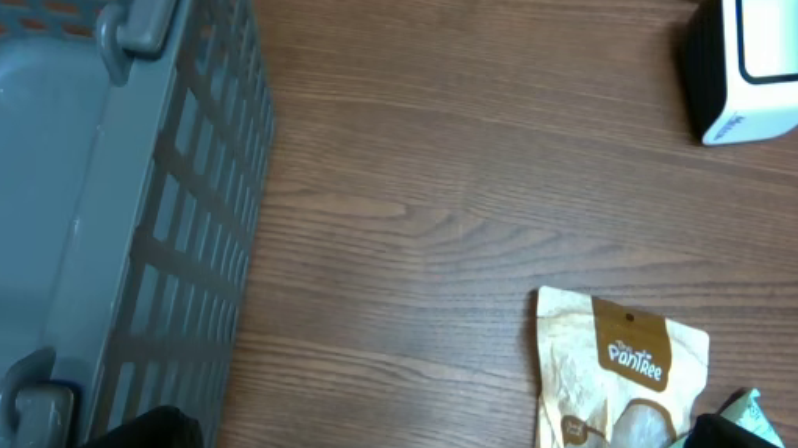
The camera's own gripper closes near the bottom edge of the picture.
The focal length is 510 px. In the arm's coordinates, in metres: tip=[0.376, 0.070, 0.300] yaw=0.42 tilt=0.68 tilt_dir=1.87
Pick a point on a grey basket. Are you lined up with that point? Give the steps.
Grey basket: pixel (103, 192)
Going straight down, the gripper lands at: (395, 387)
Gap right in the picture ≈ -0.089 m
Gap up in the picture ≈ 0.060 m
Picture right, in the arm's axes = (cos(yaw), sin(yaw)) = (cos(0.42), sin(0.42)) = (0.913, 0.408)
Picture up, in the arm's axes = (-sin(yaw), cos(yaw)) = (-0.408, 0.913)
Move = gap right · picture right + gap up · picture up = -0.089 · (0.913, 0.408) + 0.060 · (-0.408, 0.913) = (-0.106, 0.018) m
Target = tip + move = (0.376, 0.070) + (-0.106, 0.018) = (0.270, 0.088) m
Length of the move = √((-0.106)² + 0.018²) = 0.108 m
Lined up (within 0.02 m)? 0.108 ≥ 0.02, so no
